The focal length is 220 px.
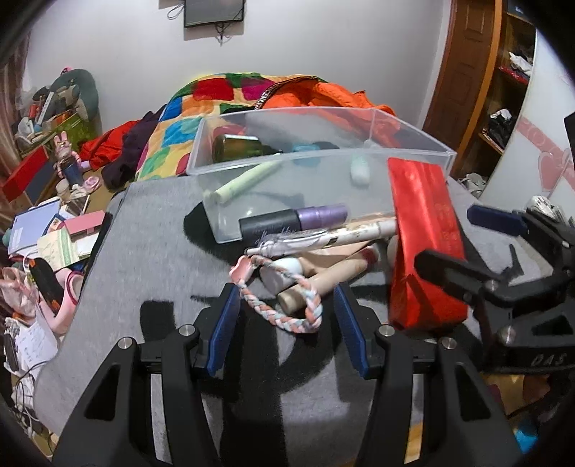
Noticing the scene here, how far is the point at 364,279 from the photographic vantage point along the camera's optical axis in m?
0.16

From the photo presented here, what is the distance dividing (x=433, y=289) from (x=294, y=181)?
0.12m

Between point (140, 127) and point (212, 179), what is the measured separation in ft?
2.81

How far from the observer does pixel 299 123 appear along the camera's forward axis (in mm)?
276

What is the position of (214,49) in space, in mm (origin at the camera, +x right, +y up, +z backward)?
(-515, 1279, -1084)

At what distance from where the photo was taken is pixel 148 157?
48.9 cm

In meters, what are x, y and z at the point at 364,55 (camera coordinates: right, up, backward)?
(0.647, 1.490, -1.333)

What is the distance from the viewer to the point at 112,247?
17.2 centimetres

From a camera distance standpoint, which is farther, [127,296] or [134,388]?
[127,296]

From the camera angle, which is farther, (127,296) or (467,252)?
(467,252)

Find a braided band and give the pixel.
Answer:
(283, 305)

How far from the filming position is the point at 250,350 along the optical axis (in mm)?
118

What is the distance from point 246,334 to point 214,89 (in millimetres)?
803

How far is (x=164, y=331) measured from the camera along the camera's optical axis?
121 mm

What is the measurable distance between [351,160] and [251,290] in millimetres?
120

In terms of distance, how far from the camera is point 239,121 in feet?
0.83

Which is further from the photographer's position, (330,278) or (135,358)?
(330,278)

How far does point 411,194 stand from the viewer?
5.50 inches
